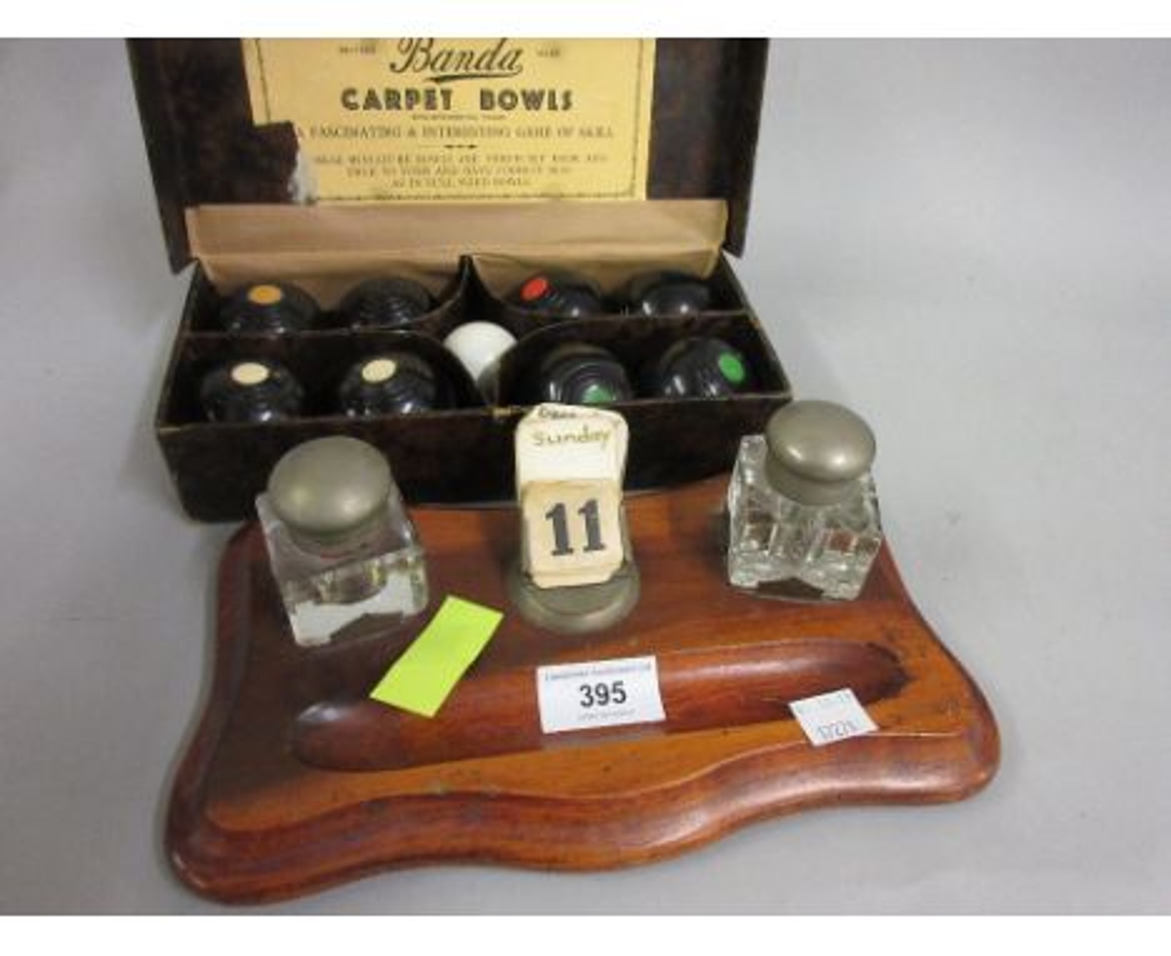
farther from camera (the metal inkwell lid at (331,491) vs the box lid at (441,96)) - The box lid
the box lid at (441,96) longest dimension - 262 mm
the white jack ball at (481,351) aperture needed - 30 mm
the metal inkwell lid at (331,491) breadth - 42 mm
